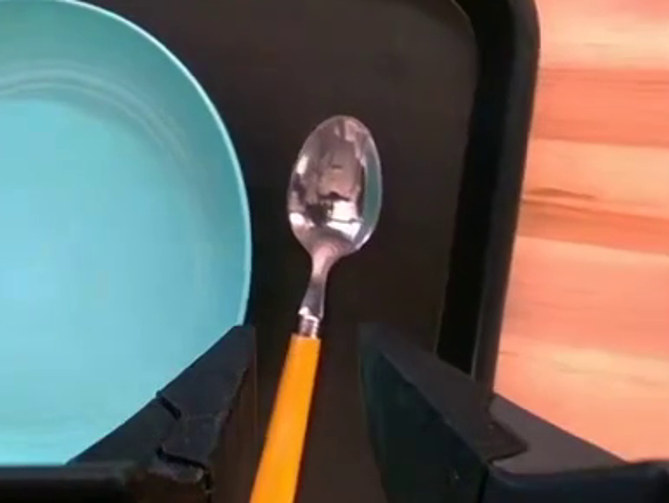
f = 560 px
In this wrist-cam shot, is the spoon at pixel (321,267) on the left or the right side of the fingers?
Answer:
right
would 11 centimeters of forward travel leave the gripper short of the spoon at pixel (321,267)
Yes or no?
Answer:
Yes.
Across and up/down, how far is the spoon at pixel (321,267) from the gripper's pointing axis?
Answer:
Right 1.8 centimeters; down 4.2 centimeters.
